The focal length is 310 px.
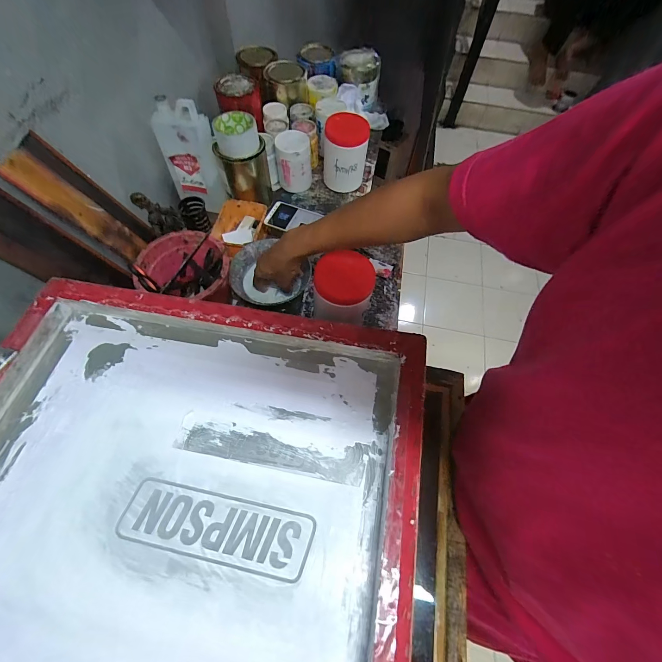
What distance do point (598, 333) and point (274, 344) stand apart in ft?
1.043

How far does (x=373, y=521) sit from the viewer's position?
308 mm

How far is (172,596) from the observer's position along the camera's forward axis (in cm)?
28.2

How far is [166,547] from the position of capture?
11.79 inches

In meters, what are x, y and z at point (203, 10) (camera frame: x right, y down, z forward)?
(-0.308, -0.773, 0.740)

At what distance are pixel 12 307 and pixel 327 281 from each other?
1.616ft

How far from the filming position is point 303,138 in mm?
703

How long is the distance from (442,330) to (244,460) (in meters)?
1.338

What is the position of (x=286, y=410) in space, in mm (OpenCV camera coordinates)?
(-53, 94, 361)

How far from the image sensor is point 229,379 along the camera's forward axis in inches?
14.86

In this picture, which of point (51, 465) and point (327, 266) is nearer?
point (51, 465)

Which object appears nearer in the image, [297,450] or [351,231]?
[297,450]

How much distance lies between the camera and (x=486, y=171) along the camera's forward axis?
0.904 ft

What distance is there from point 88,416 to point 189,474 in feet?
0.474

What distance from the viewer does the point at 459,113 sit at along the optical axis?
219.4 centimetres

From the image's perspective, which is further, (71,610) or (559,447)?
(71,610)

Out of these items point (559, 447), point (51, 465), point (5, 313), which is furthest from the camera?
point (5, 313)

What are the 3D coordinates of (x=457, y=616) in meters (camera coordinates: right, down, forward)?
(0.130, 0.293, 0.315)

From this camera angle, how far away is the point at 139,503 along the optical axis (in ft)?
1.038

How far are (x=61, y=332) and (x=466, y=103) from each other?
270.5cm

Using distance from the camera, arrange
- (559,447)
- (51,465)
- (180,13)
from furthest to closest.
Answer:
(180,13) > (51,465) > (559,447)

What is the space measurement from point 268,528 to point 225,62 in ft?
3.632

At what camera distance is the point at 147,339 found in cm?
40.4
